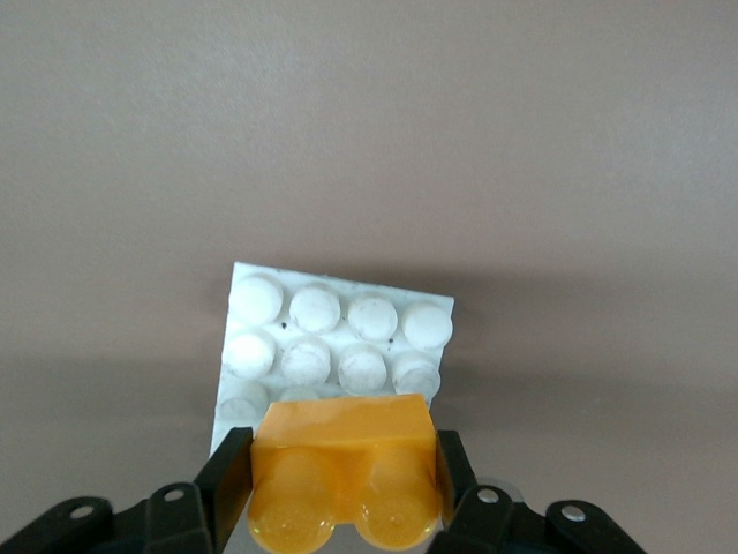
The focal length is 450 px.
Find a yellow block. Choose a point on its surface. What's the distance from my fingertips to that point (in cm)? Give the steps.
Where the fingertips would meet: pixel (344, 450), depth ≈ 16.4 cm
Yellow block: pixel (337, 461), depth ≈ 14.7 cm
Ahead = object depth − fingertip depth = 14.7 − 16.4 = -1.7 cm
Right of the fingertips ≈ -0.1 cm
Down from the fingertips ≈ -0.3 cm
Total distance = √(ahead² + right² + down²) = √((-1.7)² + (-0.1)² + (-0.3)²) = 1.7 cm
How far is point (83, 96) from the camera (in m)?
0.23
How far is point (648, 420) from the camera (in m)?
0.31
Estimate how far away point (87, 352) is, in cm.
25.8
